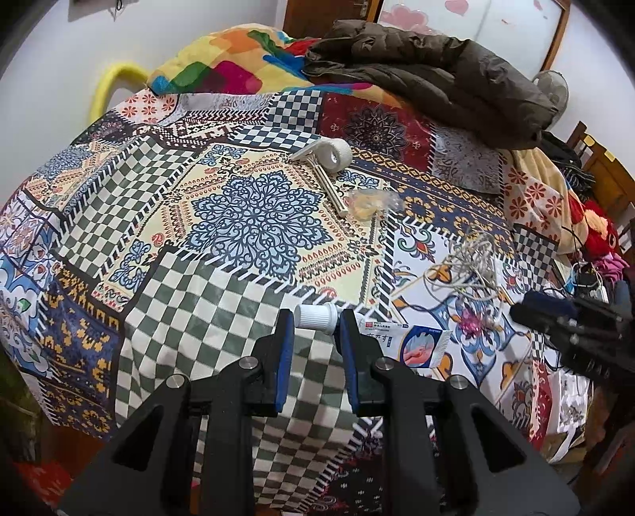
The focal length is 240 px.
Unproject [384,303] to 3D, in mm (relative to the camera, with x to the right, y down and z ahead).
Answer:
(54, 39, 190)

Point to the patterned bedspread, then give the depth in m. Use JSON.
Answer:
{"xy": [246, 214], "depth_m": 0.218}

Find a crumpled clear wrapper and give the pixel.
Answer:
(373, 203)

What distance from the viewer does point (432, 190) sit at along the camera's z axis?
0.293m

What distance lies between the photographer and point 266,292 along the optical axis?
0.179m

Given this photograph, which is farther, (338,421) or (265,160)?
(265,160)

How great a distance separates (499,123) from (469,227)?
0.711ft

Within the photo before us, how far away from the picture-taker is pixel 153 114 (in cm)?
40.4

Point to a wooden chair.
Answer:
(595, 159)

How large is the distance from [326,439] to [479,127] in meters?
0.487

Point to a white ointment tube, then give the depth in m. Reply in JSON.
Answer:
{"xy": [397, 339], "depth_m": 0.130}

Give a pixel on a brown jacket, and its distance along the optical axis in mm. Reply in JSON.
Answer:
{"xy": [429, 79], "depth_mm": 309}

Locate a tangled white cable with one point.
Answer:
(468, 266)

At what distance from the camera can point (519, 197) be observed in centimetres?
31.8

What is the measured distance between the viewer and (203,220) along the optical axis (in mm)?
208

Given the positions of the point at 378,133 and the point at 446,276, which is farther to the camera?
the point at 378,133

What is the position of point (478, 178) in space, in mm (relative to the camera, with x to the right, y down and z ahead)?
(292, -142, 359)

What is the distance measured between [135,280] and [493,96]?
20.42 inches

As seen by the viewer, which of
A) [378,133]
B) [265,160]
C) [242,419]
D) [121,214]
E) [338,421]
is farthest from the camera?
[378,133]

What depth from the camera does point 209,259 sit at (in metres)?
0.185

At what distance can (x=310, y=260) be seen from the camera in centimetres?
20.1

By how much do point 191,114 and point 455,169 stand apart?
21.74 inches

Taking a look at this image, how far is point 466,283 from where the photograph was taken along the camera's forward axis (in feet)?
0.707
